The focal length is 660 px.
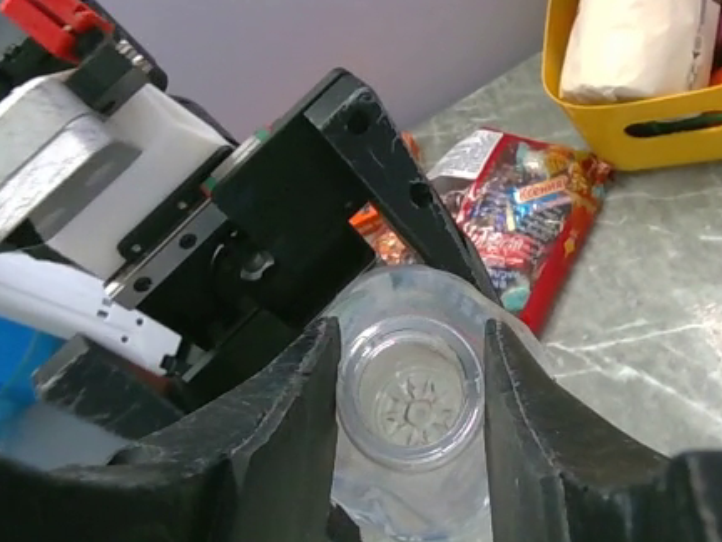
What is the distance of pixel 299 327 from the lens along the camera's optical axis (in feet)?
0.876

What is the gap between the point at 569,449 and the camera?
0.245 ft

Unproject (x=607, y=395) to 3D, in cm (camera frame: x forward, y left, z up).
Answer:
(50.3, -19.5, -9.9)

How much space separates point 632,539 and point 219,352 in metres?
0.214

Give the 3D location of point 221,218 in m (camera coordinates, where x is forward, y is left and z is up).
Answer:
(0.222, 0.045, 0.017)

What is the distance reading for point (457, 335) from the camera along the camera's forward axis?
0.156 metres

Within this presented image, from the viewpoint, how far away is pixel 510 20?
2.405 feet

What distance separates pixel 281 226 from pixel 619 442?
166mm

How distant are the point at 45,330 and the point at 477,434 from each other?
48.0 cm

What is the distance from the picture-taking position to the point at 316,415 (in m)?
0.114

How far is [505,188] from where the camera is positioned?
59.1cm

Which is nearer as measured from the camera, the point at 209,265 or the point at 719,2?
the point at 209,265

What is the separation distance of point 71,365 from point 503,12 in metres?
0.658

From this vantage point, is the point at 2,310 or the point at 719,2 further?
the point at 2,310

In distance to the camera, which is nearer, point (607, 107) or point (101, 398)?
point (101, 398)

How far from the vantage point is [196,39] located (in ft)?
2.314

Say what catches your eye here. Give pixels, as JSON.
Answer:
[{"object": "water bottle", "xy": [410, 417]}]

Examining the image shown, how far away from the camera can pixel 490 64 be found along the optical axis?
0.773m
